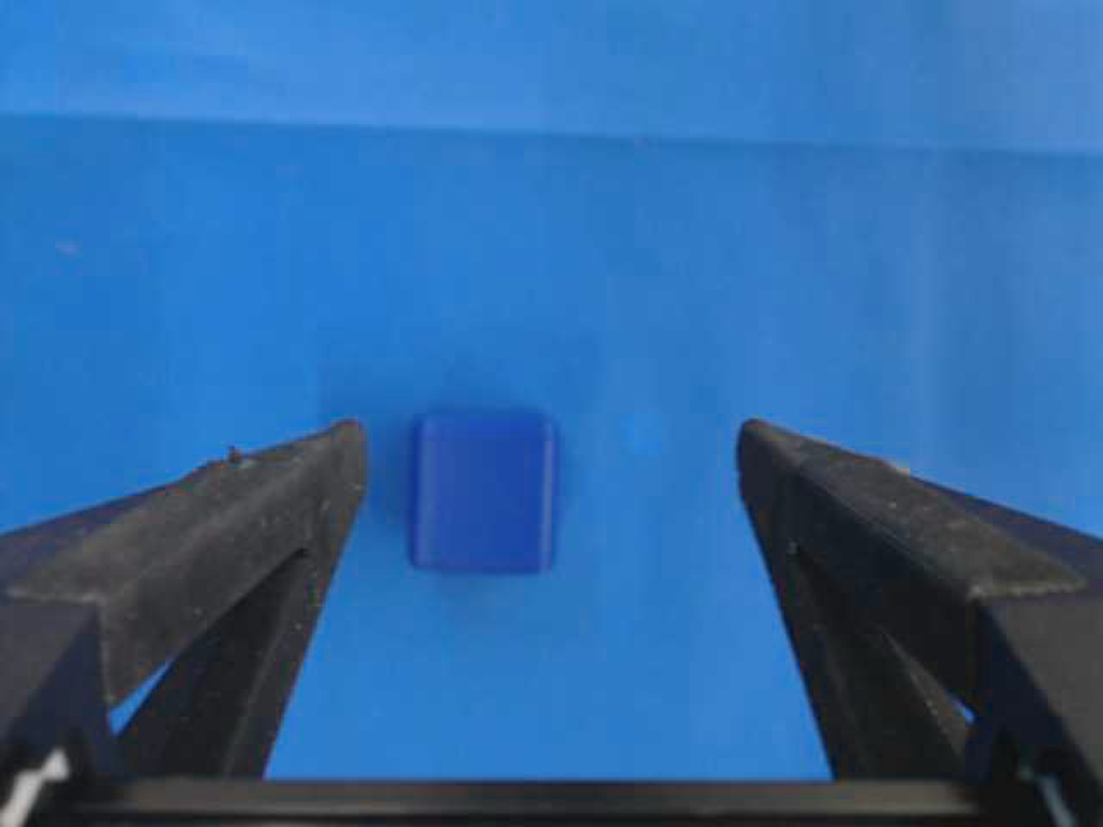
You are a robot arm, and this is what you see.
Depth reading at the blue block near <485, 491>? Answer in cm. Digits only.
Answer:
29
The blue block near <485, 491> less wide than 6 cm? Yes or no?
Answer:
Yes.
